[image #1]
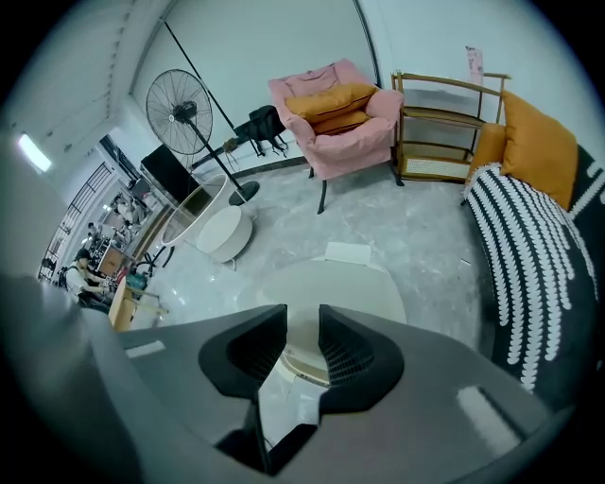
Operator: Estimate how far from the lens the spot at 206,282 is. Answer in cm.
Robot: 98.2
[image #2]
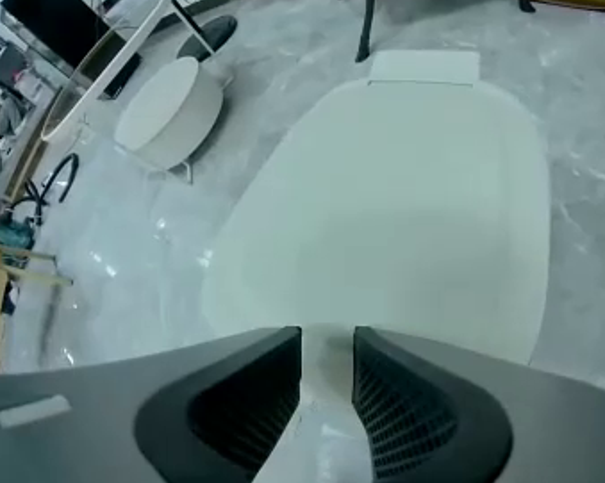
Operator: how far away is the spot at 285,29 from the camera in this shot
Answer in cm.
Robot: 97.2
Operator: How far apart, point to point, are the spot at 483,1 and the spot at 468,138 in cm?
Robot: 101.8
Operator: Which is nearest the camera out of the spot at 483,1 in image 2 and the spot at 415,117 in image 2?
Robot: spot at 415,117 in image 2
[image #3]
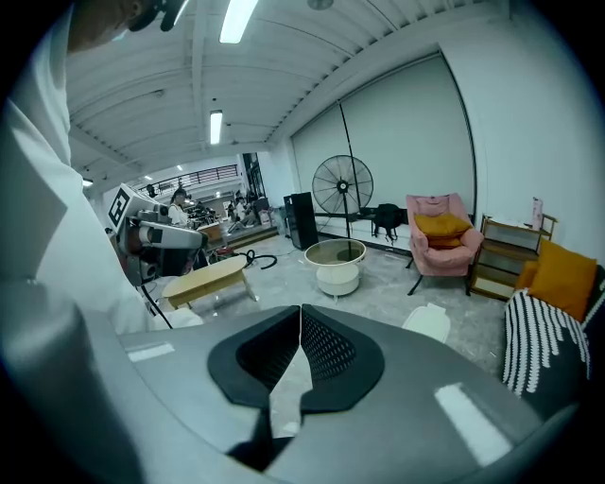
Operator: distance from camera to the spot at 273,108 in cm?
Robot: 227.3
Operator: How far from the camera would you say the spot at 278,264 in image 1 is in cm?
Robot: 85.3
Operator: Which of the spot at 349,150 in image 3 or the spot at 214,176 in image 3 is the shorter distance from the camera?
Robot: spot at 349,150 in image 3
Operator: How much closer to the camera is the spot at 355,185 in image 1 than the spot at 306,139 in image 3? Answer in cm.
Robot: 190.7
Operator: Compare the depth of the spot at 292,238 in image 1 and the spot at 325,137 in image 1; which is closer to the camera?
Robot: spot at 325,137 in image 1
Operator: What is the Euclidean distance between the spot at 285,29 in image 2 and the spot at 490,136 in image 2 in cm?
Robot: 121.5
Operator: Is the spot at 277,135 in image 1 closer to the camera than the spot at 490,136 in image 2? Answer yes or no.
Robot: No
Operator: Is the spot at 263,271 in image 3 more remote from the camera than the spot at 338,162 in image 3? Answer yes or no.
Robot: Yes
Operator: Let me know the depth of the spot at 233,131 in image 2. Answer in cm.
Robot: 90.0
